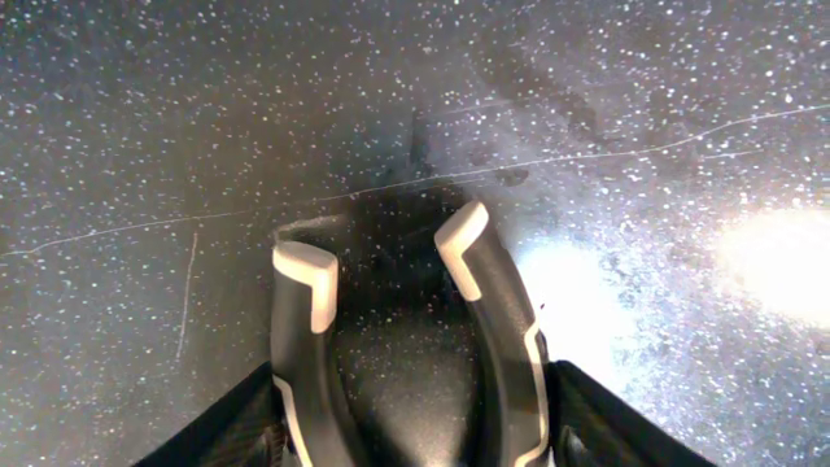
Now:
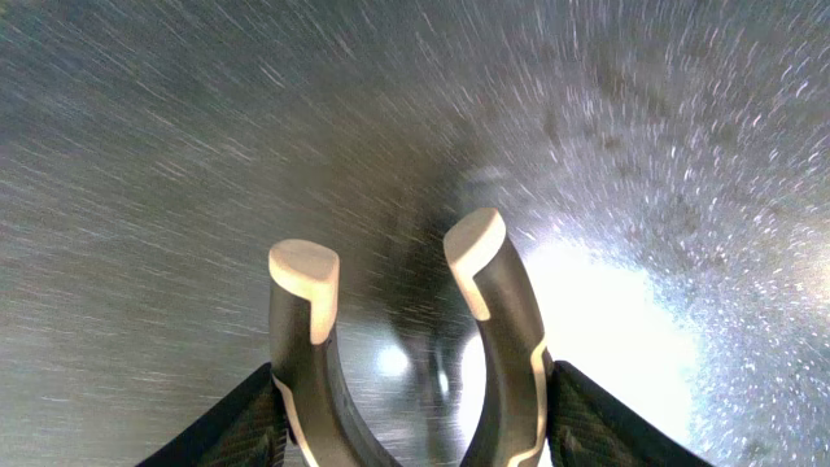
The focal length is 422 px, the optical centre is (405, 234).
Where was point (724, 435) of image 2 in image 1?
out of view
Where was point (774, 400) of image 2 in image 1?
out of view
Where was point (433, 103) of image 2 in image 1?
[222, 103]
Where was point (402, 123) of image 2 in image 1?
[170, 137]
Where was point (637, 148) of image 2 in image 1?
[555, 184]
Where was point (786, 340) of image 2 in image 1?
[747, 452]
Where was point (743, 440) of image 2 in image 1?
out of view
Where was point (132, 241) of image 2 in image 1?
out of view
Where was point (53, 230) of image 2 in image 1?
out of view
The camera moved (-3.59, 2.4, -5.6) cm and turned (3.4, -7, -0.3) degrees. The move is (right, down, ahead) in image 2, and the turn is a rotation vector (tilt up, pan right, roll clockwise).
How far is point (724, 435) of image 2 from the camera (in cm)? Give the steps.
Same point in image 1: out of view, so can't triangulate
Depth: about 15.2 cm
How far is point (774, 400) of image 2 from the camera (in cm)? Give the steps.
Same point in image 1: out of view, so can't triangulate
Depth: about 14.9 cm
